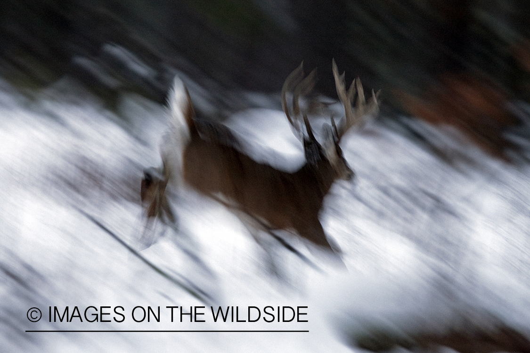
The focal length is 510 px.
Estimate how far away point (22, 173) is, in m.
2.664
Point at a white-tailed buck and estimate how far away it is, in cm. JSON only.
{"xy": [250, 177], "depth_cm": 276.9}
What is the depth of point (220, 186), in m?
2.771
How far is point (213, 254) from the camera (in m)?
2.704
